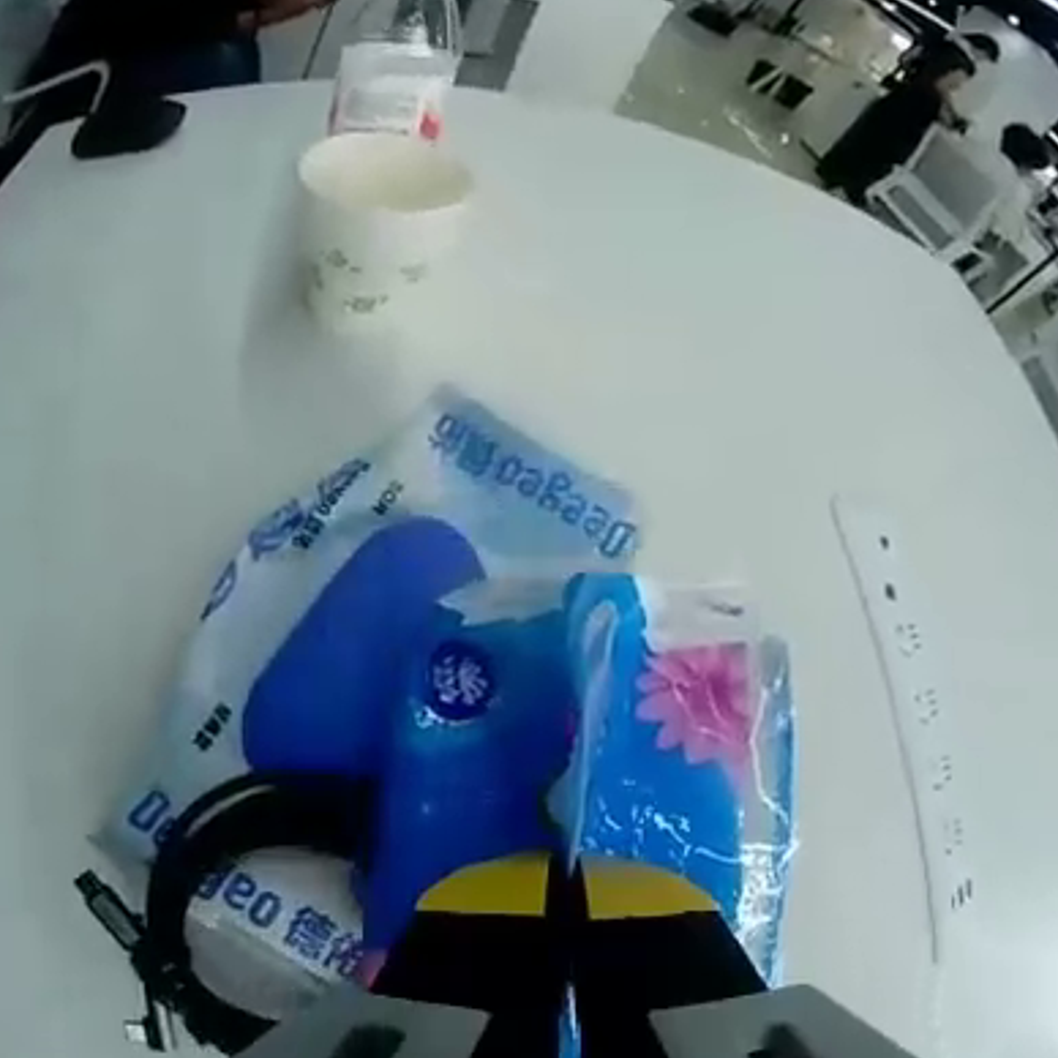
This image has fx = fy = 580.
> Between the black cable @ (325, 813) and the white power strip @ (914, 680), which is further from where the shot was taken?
white power strip
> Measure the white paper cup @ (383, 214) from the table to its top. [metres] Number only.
0.081
